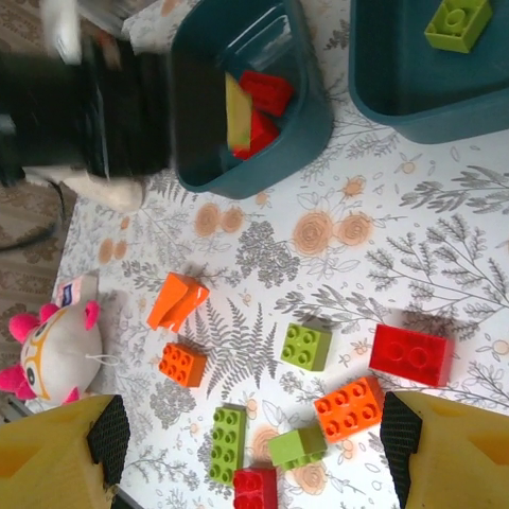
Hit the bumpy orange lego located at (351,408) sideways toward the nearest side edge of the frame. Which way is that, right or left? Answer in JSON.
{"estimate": "right"}
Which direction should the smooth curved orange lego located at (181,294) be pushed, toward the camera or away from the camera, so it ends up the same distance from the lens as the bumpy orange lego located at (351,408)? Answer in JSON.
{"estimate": "toward the camera"}
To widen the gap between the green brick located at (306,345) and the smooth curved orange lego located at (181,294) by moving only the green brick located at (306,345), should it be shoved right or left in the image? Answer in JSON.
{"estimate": "right"}
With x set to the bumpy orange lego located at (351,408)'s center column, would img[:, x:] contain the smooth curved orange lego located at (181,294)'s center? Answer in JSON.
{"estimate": "no"}
